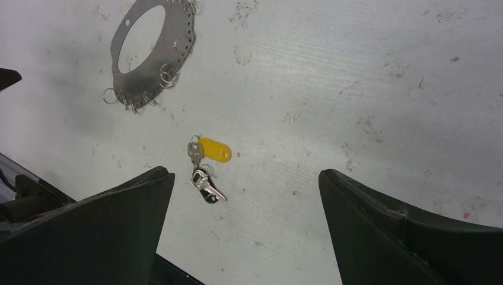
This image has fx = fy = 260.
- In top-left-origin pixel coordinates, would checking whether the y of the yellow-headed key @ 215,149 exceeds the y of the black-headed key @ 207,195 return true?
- No.
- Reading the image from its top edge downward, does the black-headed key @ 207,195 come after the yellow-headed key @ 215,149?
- Yes.
